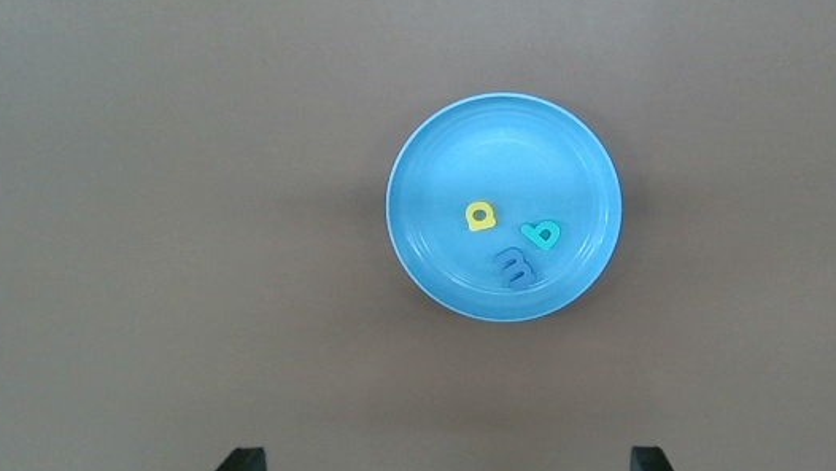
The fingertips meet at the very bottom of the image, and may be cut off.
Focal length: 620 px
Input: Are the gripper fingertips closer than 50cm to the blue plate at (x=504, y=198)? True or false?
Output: True
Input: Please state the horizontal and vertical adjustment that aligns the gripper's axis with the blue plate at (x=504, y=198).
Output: 2.2cm to the right / 5.5cm up
